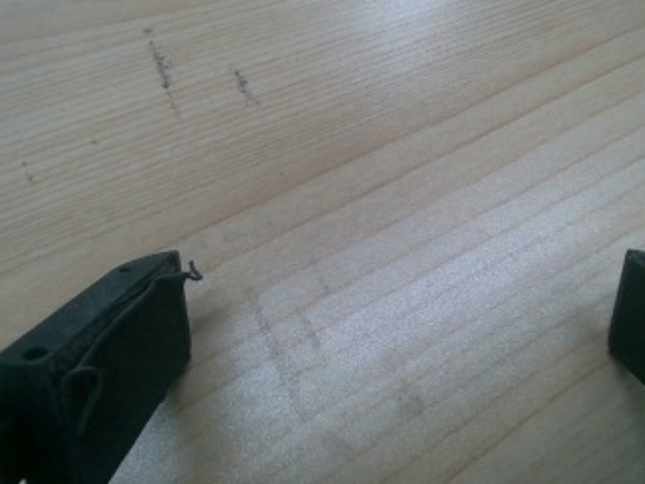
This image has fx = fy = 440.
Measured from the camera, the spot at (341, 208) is 0.11 metres away.
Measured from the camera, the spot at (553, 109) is 0.13 metres away.
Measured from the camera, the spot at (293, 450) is 0.09 metres away.
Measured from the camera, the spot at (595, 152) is 0.12 metres away.
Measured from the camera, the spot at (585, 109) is 0.12 metres away.
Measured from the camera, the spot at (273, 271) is 0.11 metres away.
